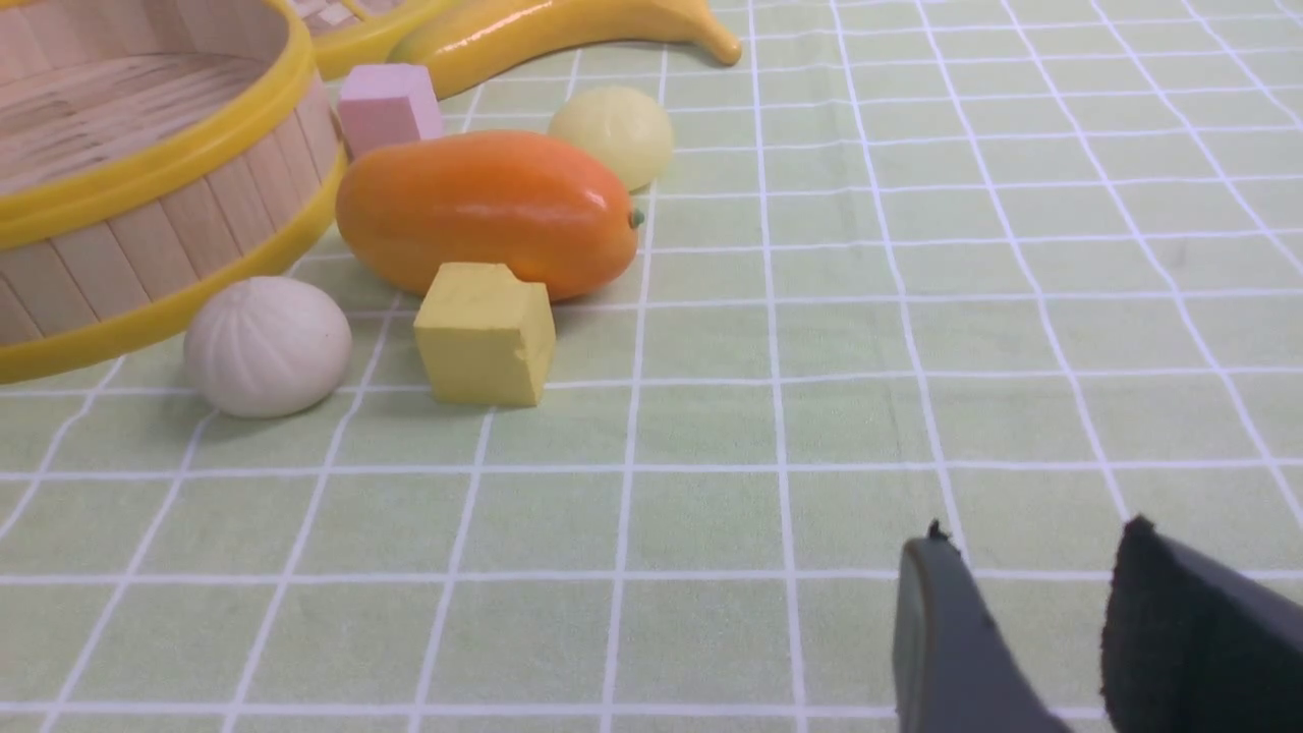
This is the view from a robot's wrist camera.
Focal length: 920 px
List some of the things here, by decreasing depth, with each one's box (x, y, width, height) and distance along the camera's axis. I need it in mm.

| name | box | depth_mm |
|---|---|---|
| pink block | [338, 64, 105, 94] | 407 |
| white round object | [548, 86, 126, 105] | 387 |
| round wooden basket | [0, 0, 346, 383] | 321 |
| white round object | [183, 277, 169, 141] | 296 |
| yellow cube | [414, 263, 142, 143] | 292 |

